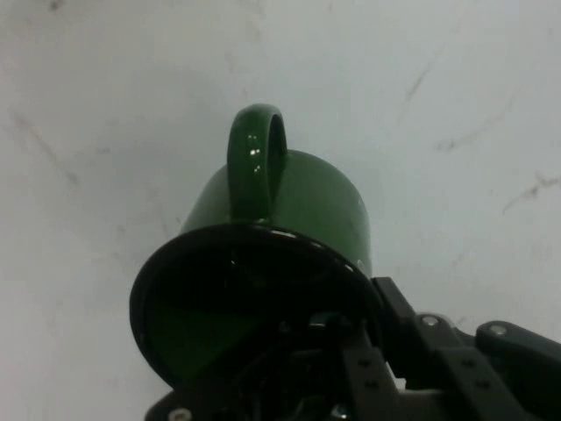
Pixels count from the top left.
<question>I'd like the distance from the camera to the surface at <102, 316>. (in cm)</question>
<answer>Approx. 33.0cm.</answer>
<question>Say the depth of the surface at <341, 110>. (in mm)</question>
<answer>Approx. 293mm.</answer>
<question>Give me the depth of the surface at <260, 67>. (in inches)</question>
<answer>Approx. 11.7in.</answer>
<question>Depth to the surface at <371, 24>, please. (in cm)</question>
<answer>Approx. 28.6cm.</answer>
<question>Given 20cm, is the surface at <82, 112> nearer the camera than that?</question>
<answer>No.</answer>
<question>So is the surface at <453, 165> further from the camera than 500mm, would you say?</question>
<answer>No.</answer>
